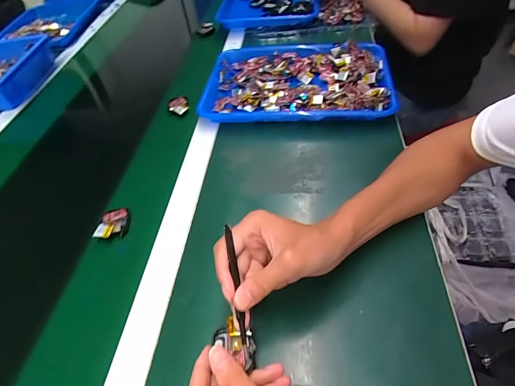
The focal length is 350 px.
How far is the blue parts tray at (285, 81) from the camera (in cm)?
66.4
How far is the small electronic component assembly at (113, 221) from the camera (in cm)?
47.5
